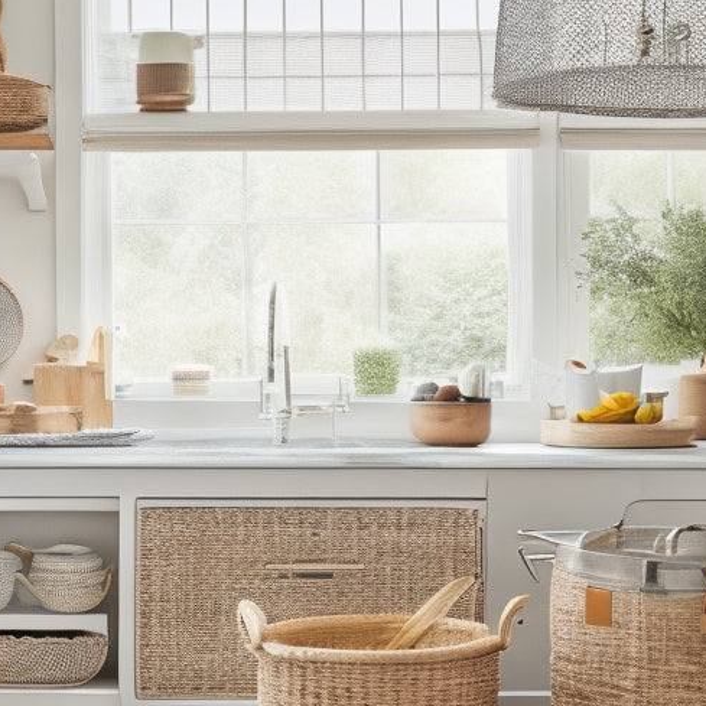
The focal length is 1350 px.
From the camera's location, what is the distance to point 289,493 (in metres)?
3.50

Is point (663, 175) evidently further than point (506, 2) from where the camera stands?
Yes

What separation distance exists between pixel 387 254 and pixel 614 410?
0.90 m

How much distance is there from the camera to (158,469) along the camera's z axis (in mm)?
3481

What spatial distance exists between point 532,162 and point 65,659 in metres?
2.06

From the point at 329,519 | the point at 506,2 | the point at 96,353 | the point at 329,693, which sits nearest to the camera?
the point at 506,2

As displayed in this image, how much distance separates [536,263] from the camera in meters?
4.25

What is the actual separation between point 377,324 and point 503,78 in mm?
1969

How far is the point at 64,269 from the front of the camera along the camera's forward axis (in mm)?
4150

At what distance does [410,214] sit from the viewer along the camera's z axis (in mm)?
4308

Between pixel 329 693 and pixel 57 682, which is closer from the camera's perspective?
pixel 329 693

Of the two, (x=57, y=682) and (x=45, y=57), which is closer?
(x=57, y=682)

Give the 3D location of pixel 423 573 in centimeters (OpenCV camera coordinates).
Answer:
(18, 57, 350)

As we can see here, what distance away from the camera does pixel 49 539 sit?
3.55 metres

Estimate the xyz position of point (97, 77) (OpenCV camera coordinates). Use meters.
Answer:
(-0.81, -0.87, 4.22)

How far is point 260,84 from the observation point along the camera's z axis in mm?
4226

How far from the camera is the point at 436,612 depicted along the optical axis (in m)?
3.00

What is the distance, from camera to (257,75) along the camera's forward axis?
423cm

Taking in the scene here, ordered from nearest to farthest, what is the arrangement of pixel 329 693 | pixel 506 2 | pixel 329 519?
pixel 506 2 < pixel 329 693 < pixel 329 519

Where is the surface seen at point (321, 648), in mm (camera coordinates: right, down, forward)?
(-70, 642, 2942)

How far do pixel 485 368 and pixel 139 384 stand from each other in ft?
3.61

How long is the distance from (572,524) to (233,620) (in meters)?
0.91

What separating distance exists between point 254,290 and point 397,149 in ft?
2.08
